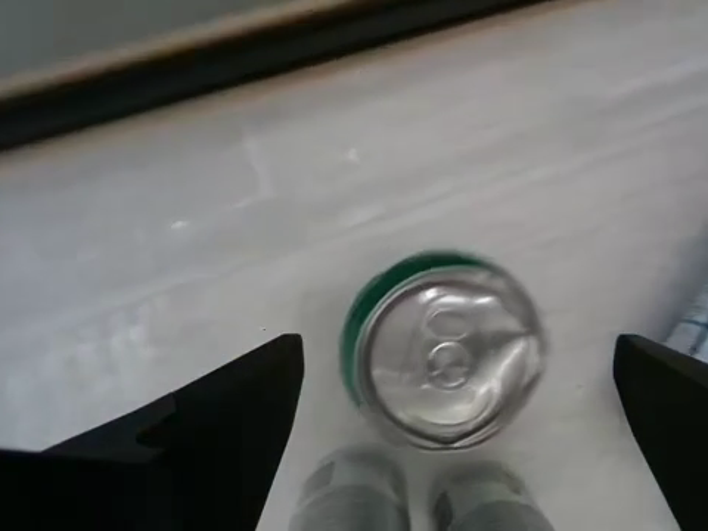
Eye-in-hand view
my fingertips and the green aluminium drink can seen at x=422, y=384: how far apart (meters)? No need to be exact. 0.02 meters
